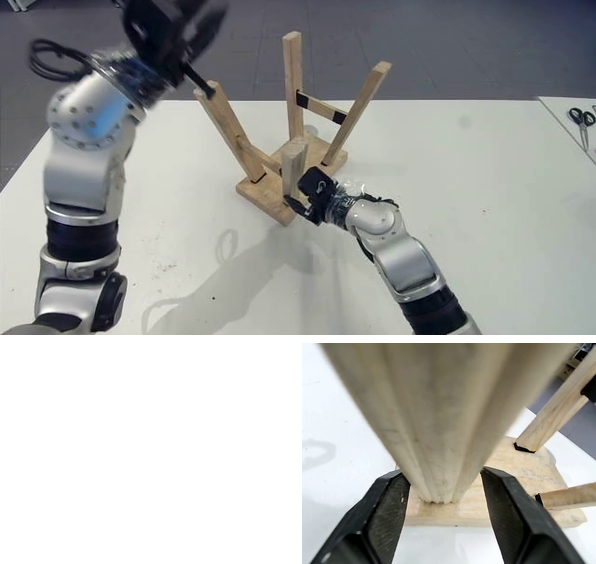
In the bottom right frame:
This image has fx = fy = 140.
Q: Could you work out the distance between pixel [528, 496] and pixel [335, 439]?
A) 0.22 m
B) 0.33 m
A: A
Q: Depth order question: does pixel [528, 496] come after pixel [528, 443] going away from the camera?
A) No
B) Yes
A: A
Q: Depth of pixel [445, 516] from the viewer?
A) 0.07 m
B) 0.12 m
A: B
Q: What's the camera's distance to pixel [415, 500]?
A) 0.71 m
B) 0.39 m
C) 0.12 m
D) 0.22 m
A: C
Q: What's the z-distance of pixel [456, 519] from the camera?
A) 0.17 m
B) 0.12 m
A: B
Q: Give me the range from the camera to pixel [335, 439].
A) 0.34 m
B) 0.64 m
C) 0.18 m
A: C
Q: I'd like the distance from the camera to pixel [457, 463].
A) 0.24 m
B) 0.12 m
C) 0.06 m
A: C
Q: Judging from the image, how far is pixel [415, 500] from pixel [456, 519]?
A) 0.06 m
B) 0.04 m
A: B
